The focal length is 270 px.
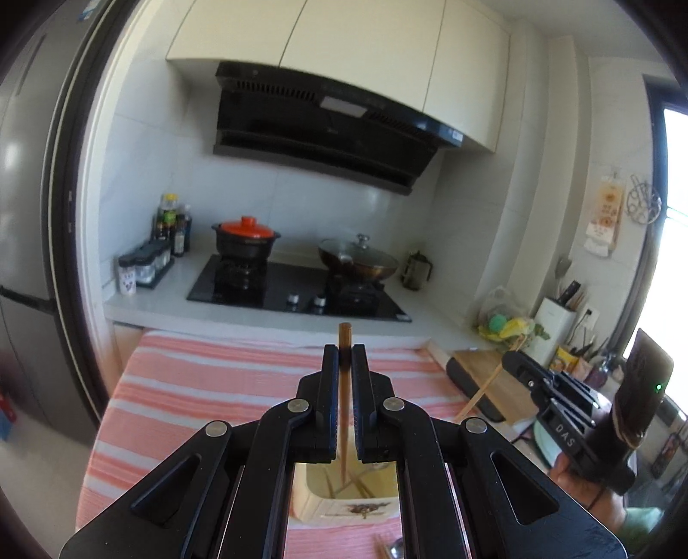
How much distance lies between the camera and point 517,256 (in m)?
0.945

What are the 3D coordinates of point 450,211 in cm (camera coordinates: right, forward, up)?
(51.1, 114.2, 34.5)

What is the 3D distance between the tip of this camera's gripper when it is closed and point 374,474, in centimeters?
34.1

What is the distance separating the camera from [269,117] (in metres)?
0.800

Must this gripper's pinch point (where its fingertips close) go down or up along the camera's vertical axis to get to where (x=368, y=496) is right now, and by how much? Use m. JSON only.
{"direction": "down", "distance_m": 0.287}

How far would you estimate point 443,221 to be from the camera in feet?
3.906

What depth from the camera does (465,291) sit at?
1.009 meters

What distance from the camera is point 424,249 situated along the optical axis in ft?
4.285

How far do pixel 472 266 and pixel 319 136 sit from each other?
2.592 ft

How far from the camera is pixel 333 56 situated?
59.4 cm

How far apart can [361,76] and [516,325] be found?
98.6 cm

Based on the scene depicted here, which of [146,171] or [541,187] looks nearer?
[146,171]

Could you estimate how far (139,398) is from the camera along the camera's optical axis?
1.233ft

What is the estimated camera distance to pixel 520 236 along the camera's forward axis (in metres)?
0.916

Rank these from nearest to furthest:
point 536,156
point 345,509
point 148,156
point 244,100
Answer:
point 345,509, point 148,156, point 244,100, point 536,156

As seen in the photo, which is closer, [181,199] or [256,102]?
[256,102]

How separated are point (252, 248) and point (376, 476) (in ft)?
2.404

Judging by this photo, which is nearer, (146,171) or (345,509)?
(345,509)

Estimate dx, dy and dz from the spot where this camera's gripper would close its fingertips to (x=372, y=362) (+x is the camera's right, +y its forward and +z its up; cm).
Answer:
(8.9, 60.1, -18.6)

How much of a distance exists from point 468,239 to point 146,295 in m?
1.194

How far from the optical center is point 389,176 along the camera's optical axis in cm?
110.1

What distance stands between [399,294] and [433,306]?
0.543 ft

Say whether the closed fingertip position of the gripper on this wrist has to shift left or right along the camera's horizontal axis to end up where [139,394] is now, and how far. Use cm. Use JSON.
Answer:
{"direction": "left", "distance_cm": 40.6}

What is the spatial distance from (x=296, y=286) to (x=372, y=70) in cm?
80.4

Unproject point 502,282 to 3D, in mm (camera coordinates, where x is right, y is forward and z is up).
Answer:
(682, 977, 9)

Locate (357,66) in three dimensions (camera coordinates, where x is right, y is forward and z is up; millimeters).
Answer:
(52, 627, 688)

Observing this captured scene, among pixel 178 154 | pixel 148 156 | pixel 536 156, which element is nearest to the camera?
pixel 148 156
